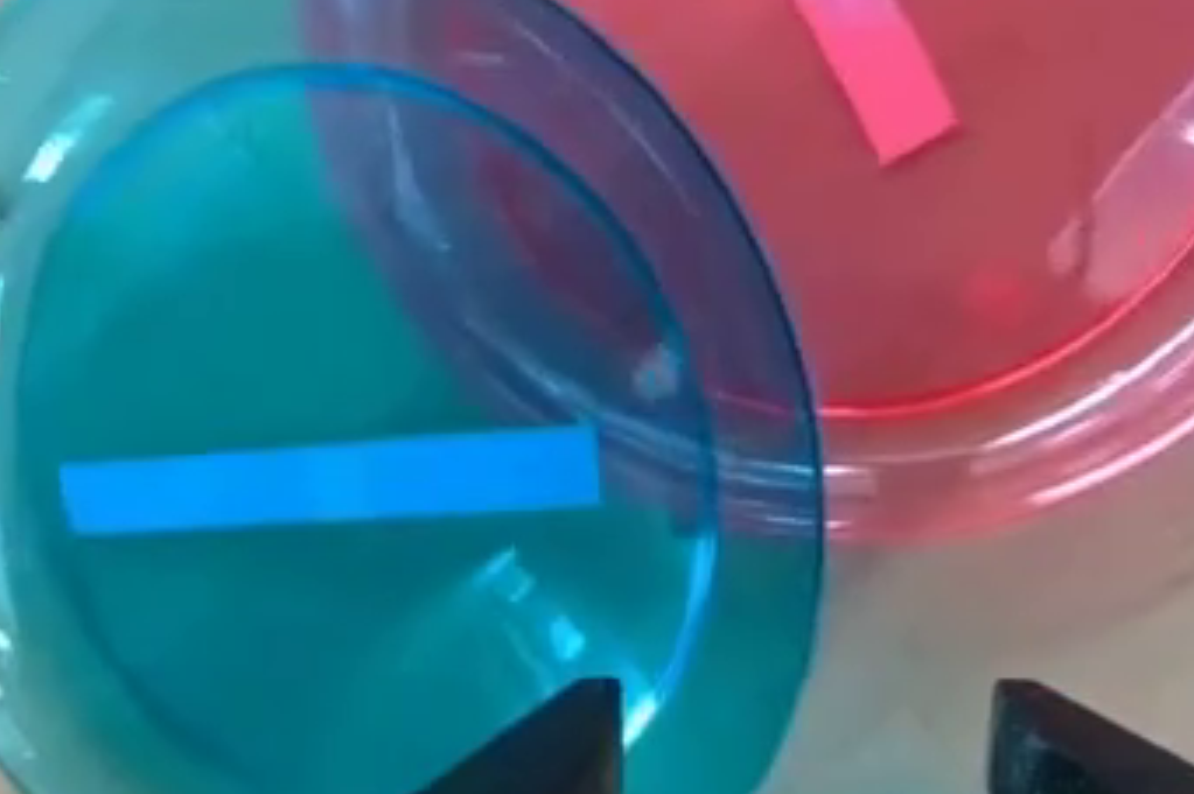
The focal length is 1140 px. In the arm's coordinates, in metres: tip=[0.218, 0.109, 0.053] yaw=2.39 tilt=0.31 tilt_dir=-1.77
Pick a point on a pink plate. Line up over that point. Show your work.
Pink plate: at (996, 180)
Going straight down, the gripper lands at: (855, 624)
Error right in the picture ≈ 0.021 m
Error up in the picture ≈ 0.064 m
Picture right, in the arm's axes = (cos(yaw), sin(yaw)) = (cos(2.39), sin(2.39)) = (-0.731, 0.683)
Picture up, in the arm's axes = (-sin(yaw), cos(yaw)) = (-0.683, -0.731)
Move = error right × picture right + error up × picture up = 0.021 × (-0.731, 0.683) + 0.064 × (-0.683, -0.731) = (-0.059, -0.032) m
Target = tip + move = (0.218, 0.109) + (-0.059, -0.032) = (0.159, 0.077) m
Length of the move = √((-0.059)² + (-0.032)²) = 0.067 m
Lined up before the move (within 0.02 m)? 0.067 ≥ 0.02, so no
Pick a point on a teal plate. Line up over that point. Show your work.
Teal plate: at (292, 526)
Going straight down, the gripper lands at: (855, 624)
Error right in the picture ≈ -0.087 m
Error up in the picture ≈ 0.014 m
Picture right, in the arm's axes = (cos(yaw), sin(yaw)) = (cos(2.39), sin(2.39)) = (-0.731, 0.683)
Picture up, in the arm's axes = (-sin(yaw), cos(yaw)) = (-0.683, -0.731)
Move = error right × picture right + error up × picture up = -0.087 × (-0.731, 0.683) + 0.014 × (-0.683, -0.731) = (0.054, -0.070) m
Target = tip + move = (0.218, 0.109) + (0.054, -0.070) = (0.272, 0.039) m
Length of the move = √(0.054² + (-0.070)²) = 0.088 m
Lined up before the move (within 0.02 m)? 0.088 ≥ 0.02, so no
